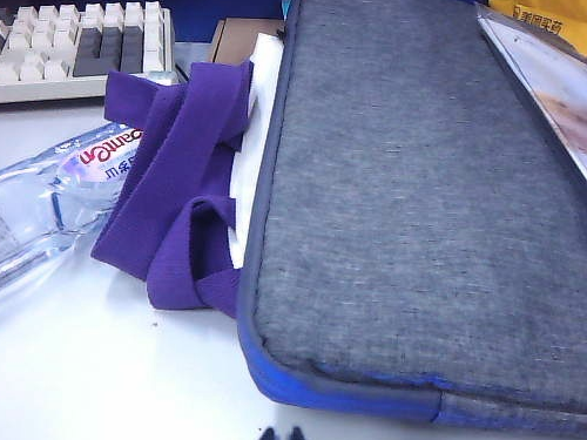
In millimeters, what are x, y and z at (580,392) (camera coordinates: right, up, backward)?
(106, -64, -192)

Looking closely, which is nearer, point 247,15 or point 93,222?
point 93,222

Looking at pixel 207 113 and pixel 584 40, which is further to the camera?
pixel 584 40

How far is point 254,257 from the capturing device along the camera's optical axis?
0.227 metres

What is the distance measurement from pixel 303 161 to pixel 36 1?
486 mm

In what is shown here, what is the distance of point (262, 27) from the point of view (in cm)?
62.0

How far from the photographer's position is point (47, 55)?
503mm

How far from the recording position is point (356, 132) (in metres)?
0.304

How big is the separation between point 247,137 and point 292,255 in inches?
5.34

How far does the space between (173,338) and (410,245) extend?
0.424 ft

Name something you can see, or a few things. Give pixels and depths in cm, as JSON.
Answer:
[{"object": "grey laptop sleeve", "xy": [443, 210], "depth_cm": 25.8}]

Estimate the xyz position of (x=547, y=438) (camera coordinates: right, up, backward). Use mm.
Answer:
(111, -95, -227)

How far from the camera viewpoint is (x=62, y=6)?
55.8 centimetres

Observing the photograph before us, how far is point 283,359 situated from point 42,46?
0.446 meters

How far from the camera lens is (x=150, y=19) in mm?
541

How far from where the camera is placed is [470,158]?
0.290 m

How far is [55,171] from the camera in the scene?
1.049 feet

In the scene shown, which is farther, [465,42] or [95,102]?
[95,102]
